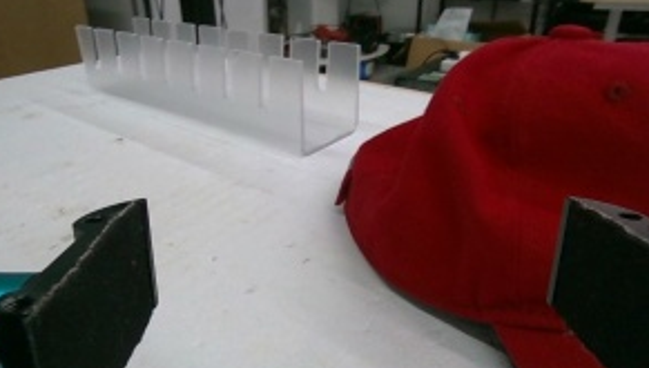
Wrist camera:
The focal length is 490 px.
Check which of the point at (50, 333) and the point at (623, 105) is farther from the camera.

That would be the point at (623, 105).

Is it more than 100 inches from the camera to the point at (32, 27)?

No.

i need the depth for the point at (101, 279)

It's roughly 3.0 inches from the lens.

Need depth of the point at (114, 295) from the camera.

The camera is 3.1 inches from the point at (114, 295).

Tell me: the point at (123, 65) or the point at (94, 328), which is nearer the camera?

That's the point at (94, 328).

